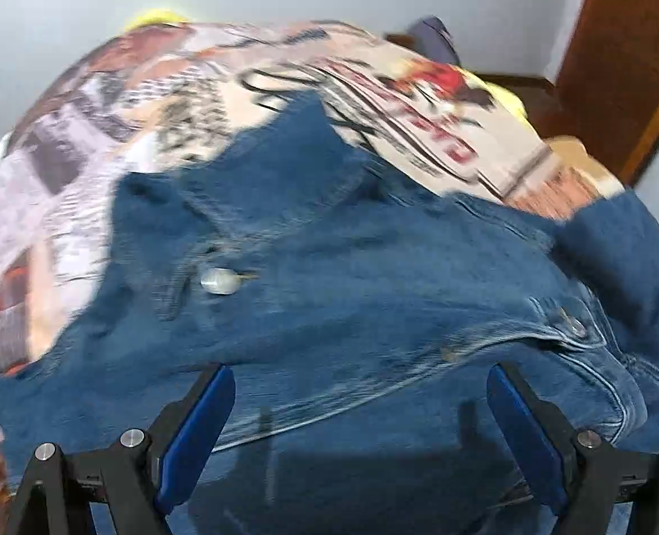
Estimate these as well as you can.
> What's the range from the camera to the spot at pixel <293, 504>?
136 mm.
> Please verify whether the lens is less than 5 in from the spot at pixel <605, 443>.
Yes.
